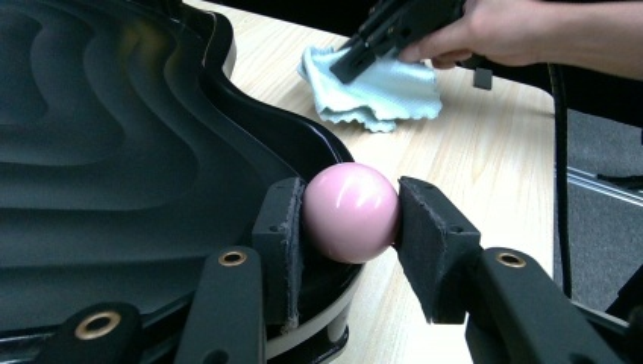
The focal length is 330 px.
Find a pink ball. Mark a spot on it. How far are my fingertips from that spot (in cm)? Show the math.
Where the fingertips would meet: pixel (349, 204), depth: about 11.4 cm
Pink ball: pixel (351, 205), depth: about 9.5 cm
Ahead = object depth - fingertip depth = 9.5 - 11.4 = -1.9 cm
Right of the fingertips: about -0.1 cm
Down from the fingertips: about -0.1 cm
Straight-line distance = sqrt(ahead^2 + right^2 + down^2) = sqrt((-1.9)^2 + (-0.1)^2 + (-0.1)^2) = 1.9 cm
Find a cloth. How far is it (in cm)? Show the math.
Pixel: (392, 93)
Edge pixels: (311, 85), (439, 98)
Size in the image = sqrt((439 - 311)^2 + (98 - 85)^2) = 129 px
Actual size: about 12.8 cm
Depth = focal length * actual size / size in the image = 330 * 12.8 / 129 = 32.7 cm
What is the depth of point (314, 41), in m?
0.46
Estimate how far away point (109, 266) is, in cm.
12.2
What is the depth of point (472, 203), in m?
0.28
